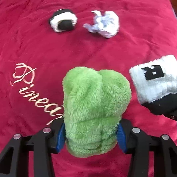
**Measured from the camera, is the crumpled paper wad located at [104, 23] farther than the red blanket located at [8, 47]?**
No.

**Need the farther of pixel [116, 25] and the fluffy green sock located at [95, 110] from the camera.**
pixel [116, 25]

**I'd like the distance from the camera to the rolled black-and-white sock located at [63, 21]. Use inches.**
9.1

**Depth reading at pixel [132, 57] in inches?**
7.9

